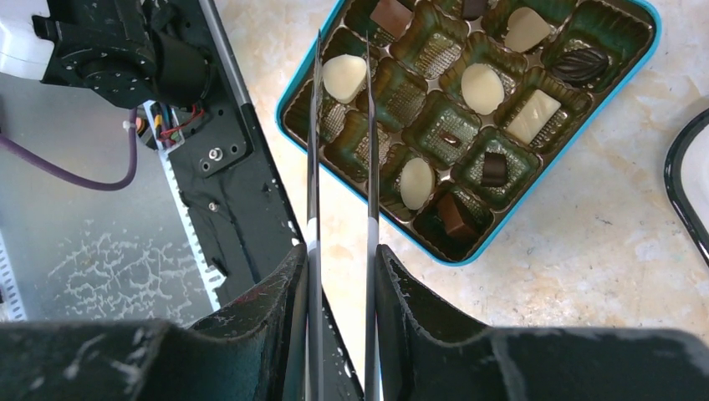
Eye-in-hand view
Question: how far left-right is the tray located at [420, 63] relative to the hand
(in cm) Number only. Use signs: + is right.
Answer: 5.3

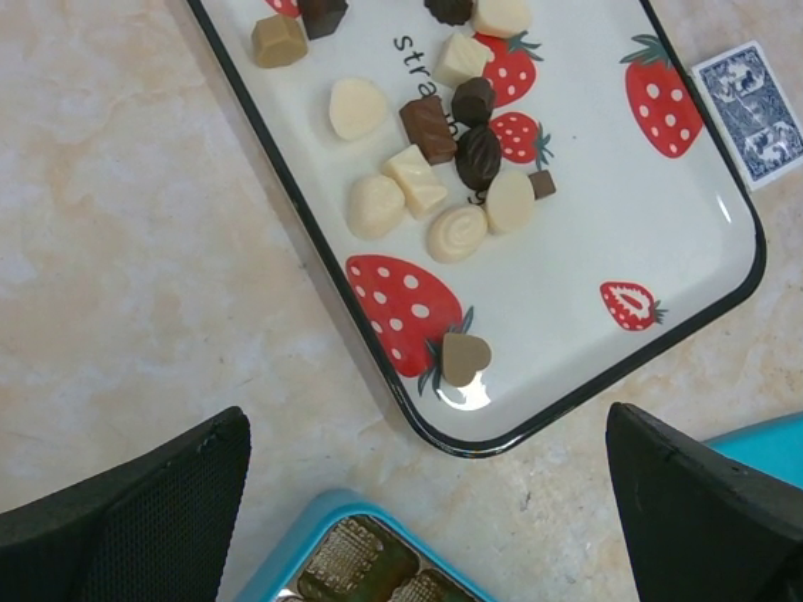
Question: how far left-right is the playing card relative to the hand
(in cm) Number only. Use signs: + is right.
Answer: 20.0

